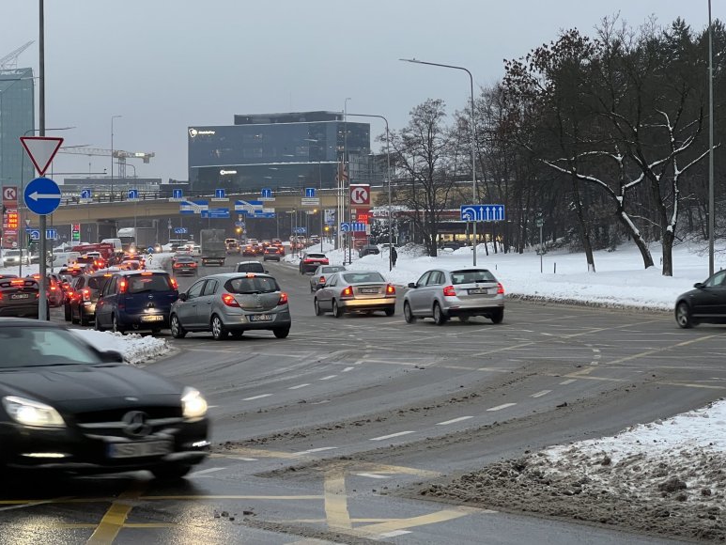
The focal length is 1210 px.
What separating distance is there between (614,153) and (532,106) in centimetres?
533

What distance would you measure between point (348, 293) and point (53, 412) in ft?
98.0

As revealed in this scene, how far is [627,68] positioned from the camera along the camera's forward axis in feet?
177

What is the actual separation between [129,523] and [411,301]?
2740 cm

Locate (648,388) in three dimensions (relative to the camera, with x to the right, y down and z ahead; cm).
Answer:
(401, 163, 1703)

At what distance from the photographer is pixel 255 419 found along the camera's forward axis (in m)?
14.6

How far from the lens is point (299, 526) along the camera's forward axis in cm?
809

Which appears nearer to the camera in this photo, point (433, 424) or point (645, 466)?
point (645, 466)

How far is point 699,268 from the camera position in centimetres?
6698

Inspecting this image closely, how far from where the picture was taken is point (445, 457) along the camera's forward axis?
11401mm

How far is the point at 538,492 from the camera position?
9.31 meters

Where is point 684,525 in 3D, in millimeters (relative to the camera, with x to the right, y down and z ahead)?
(2127, 1676, 8034)

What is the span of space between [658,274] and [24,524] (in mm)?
45982

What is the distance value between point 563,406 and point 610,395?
4.53 feet

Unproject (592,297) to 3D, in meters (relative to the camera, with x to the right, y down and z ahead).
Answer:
(8.52, 0.93, 45.04)

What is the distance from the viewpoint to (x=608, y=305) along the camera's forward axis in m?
42.0

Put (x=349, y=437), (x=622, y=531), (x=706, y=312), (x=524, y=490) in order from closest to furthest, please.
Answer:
(x=622, y=531) → (x=524, y=490) → (x=349, y=437) → (x=706, y=312)

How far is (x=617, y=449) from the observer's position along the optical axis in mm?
10896

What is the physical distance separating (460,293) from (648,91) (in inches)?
1103

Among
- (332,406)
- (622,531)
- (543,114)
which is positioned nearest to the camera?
(622,531)

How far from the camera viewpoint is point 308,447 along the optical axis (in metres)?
12.1

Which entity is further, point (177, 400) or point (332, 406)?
point (332, 406)

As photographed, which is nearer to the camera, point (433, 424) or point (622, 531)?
point (622, 531)
